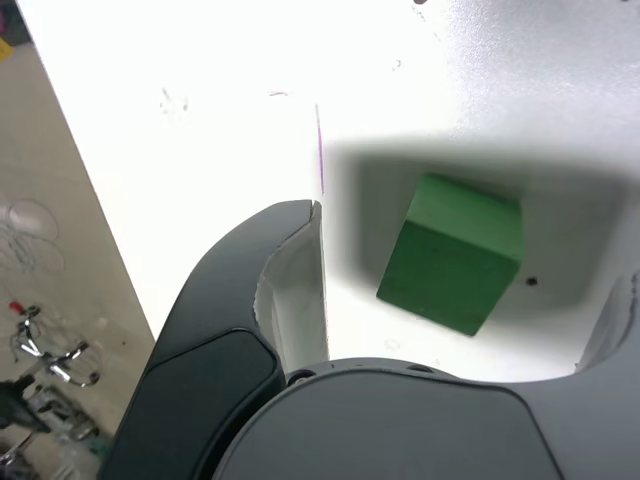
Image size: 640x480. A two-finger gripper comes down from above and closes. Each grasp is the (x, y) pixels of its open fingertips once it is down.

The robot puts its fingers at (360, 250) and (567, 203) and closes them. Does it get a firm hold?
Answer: Yes

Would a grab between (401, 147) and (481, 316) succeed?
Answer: Yes

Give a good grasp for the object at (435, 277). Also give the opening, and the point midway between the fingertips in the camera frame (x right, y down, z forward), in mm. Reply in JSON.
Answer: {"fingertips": [[379, 212], [527, 268]], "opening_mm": 63, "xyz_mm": [56, -1, 162]}

